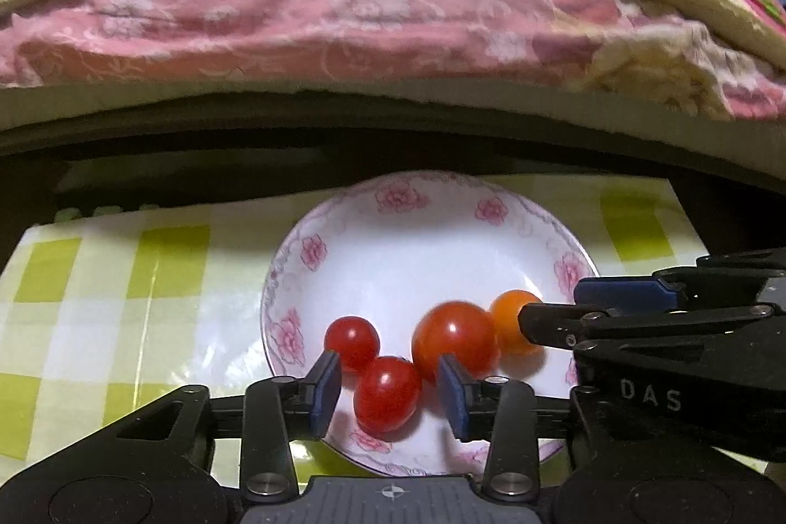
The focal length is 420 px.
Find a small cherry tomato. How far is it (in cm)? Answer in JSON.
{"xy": [505, 308], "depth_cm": 19.5}
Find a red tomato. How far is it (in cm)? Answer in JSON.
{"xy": [352, 338], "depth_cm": 18.5}
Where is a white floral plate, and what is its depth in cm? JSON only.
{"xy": [397, 245], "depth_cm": 24.2}
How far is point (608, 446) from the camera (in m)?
0.066
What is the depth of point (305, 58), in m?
0.186
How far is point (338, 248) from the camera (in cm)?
23.1
